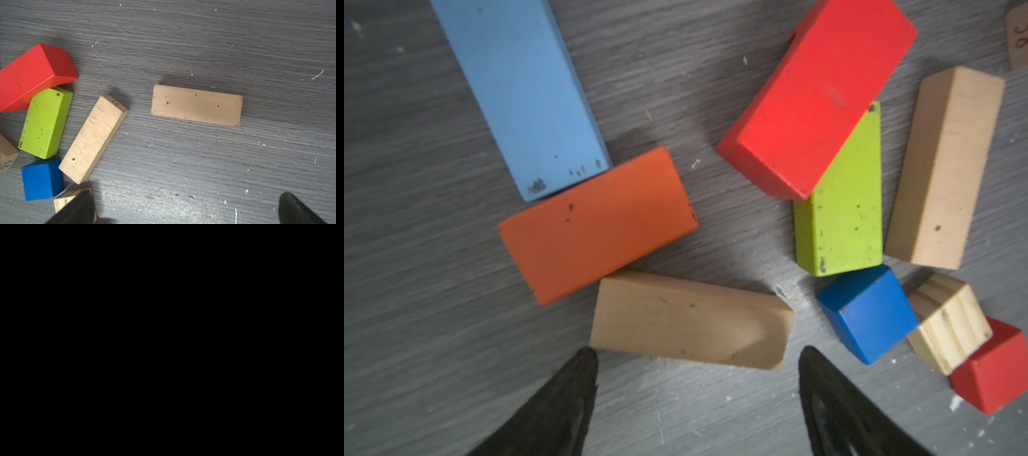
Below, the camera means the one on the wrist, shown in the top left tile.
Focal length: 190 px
- Straight-line distance, gripper fingertips to the lone tan plank near (196, 105)?
- 2.9 inches
